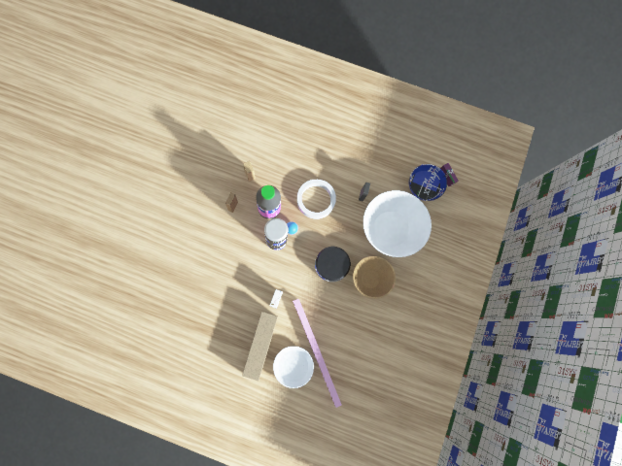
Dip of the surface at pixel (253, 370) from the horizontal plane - 0 degrees
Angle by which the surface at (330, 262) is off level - 0 degrees
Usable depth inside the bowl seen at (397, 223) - 6.2 cm
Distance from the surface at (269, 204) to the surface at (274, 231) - 7.0 cm
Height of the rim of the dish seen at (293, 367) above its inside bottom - 2.1 cm
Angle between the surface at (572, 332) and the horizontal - 90 degrees
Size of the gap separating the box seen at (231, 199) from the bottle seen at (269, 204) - 5.2 cm
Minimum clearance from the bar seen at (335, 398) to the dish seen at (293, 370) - 1.0 cm
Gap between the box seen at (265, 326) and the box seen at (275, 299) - 1.7 cm
